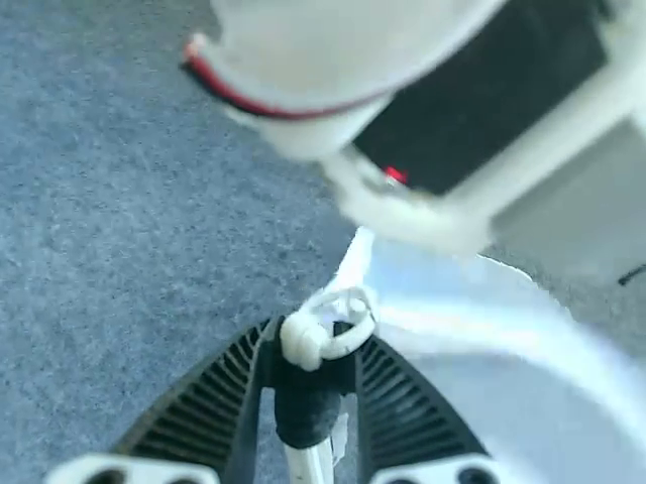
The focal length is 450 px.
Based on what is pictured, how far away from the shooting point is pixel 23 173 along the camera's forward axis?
343 millimetres

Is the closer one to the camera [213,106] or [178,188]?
[178,188]

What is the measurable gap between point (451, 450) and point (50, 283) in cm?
29.8

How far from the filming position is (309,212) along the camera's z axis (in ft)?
1.19

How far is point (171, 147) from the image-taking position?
14.94 inches

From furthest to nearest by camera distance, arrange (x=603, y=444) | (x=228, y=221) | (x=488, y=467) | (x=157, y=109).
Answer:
1. (x=157, y=109)
2. (x=228, y=221)
3. (x=603, y=444)
4. (x=488, y=467)

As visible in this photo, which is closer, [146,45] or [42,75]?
[42,75]

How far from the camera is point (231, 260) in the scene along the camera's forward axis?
0.33 m

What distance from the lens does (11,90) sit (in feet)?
1.29

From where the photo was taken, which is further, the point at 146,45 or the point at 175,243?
the point at 146,45

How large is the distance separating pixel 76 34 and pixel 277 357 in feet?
1.55

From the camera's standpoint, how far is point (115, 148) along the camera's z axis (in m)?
0.37

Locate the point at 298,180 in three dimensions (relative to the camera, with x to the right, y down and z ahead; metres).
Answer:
(-0.030, -0.051, 0.379)

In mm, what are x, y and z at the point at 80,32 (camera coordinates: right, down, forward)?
(-252, -208, 451)

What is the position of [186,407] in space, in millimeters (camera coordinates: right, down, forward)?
(-28, 32, 87)

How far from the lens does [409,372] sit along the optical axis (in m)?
0.10

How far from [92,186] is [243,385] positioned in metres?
0.31

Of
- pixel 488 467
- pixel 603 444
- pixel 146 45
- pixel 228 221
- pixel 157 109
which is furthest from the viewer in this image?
pixel 146 45

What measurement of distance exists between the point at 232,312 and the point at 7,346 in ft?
0.43

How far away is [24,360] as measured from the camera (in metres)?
0.27

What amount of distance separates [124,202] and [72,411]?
152 mm

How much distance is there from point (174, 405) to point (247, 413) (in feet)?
0.05

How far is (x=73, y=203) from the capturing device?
334 mm
